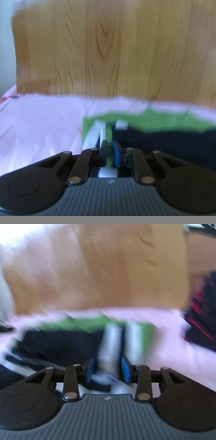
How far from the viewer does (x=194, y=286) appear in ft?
0.875

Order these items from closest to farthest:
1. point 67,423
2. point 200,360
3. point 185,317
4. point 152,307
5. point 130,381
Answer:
point 67,423
point 130,381
point 200,360
point 185,317
point 152,307

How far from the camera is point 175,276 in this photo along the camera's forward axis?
27.8 centimetres

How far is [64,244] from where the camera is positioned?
1.014ft

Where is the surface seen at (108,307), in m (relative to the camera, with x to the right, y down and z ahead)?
(0.002, -0.082, 0.419)

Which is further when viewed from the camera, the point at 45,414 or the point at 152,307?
the point at 152,307

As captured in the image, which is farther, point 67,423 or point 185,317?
point 185,317

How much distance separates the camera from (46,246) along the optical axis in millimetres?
314

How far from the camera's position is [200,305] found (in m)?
0.200

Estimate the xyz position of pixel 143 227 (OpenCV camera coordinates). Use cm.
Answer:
(9.3, -27.4, 22.8)

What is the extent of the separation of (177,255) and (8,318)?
83.2 cm

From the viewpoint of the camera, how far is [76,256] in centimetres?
33.7

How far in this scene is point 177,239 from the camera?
21.3 cm

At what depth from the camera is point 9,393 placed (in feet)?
0.148

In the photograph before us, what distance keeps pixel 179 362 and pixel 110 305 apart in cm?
29.1

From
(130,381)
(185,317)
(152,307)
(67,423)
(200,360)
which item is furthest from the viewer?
(152,307)

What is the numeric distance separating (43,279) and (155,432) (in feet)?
1.703

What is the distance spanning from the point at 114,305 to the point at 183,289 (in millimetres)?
225

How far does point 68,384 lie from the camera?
0.066m

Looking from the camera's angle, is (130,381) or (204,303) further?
(204,303)

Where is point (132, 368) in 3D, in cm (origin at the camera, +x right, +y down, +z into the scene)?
(2.0, 3.0, 9.7)

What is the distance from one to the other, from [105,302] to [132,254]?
183 mm

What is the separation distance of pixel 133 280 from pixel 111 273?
6.9 centimetres
